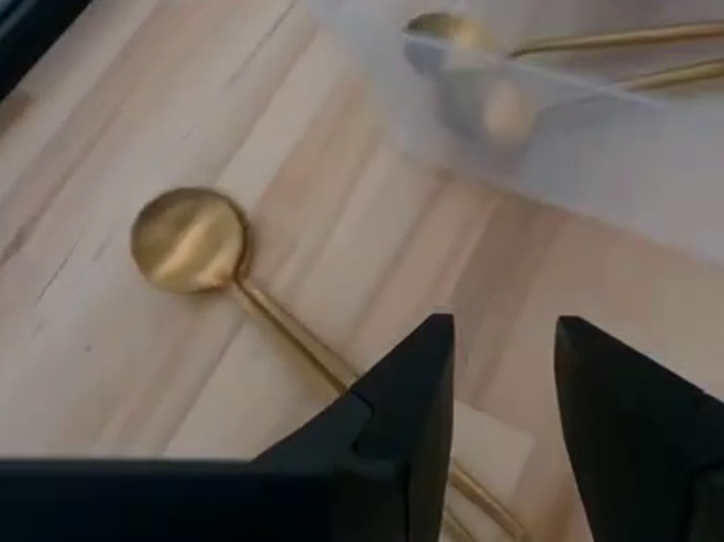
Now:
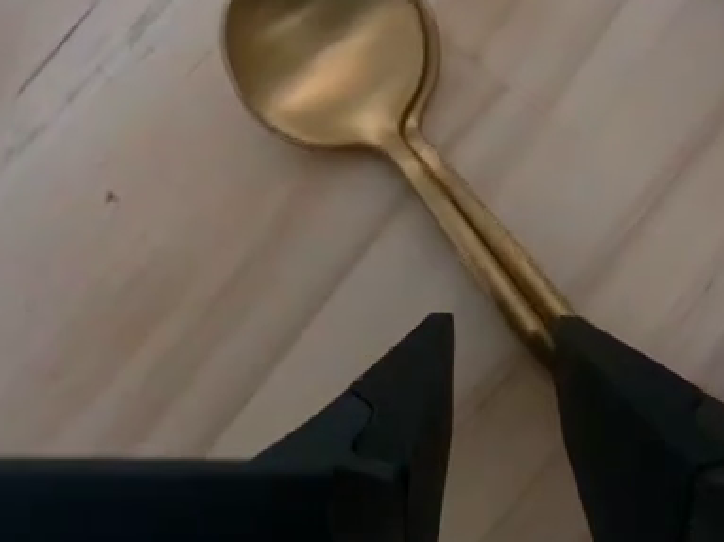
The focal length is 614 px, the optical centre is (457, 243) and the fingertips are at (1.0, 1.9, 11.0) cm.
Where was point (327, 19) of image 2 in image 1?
[179, 223]
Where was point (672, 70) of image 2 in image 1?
[385, 212]
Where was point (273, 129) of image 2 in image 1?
[163, 290]
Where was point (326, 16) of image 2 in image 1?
[178, 221]
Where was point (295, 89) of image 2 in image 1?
[167, 262]
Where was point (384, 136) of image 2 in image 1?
[227, 284]
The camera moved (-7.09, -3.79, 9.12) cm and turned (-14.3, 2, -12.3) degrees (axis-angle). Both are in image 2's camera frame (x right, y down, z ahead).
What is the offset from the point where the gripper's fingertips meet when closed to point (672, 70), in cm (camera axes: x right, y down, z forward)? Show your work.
Match in image 1: (385, 212)
Lens distortion: small
Without the rotation = (385, 212) rotated by (14.3, -2, 12.3) degrees = (385, 36)
Disparity in x = 385 - 672 = -287 px
Pixels from centre = 385 - 457 = -72 px
Depth = (focal length × move right - pixels from centre × move ahead) / disparity = (614 × (-7.09) - (-72) × 9.12) / (-287) = (-4353.26 - (-656.64)) / (-287) = -3696.62 / (-287) = 12.9 cm
Right of the camera = (x - centre x) × depth / focal length = (672 - 457) × 12.9 / 614 = 4.5 cm
Down from the camera = (y - centre y) × depth / focal length = (70 - 243) × 12.9 / 614 = -3.6 cm
Offset = (right, down, depth) - fingertips = (4.5, -3.6, 12.9) - (1.0, 1.9, 11.0) = (3.5, -5.5, 1.9) cm
Between the fingers? no
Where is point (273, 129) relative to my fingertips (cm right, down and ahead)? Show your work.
Match in image 1: (163, 290)
Lens distortion: small
Without the rotation = (163, 290) rotated by (14.3, -2, 12.3) degrees = (142, 67)
Disparity in x = 142 - 273 = -131 px
Pixels from centre = 142 - 457 = -315 px
Depth = (focal length × move right - pixels from centre × move ahead) / disparity = (614 × (-7.09) - (-315) × 9.12) / (-131) = (-4353.26 - (-2872.8)) / (-131) = -1480.46 / (-131) = 11.3 cm
Right of the camera = (x - centre x) × depth / focal length = (273 - 457) × 11.3 / 614 = -3.4 cm
Down from the camera = (y - centre y) × depth / focal length = (129 - 243) × 11.3 / 614 = -2.1 cm
Offset = (right, down, depth) - fingertips = (-3.4, -2.1, 11.3) - (1.0, 1.9, 11.0) = (-4.4, -4.0, 0.3) cm
Between the fingers? no
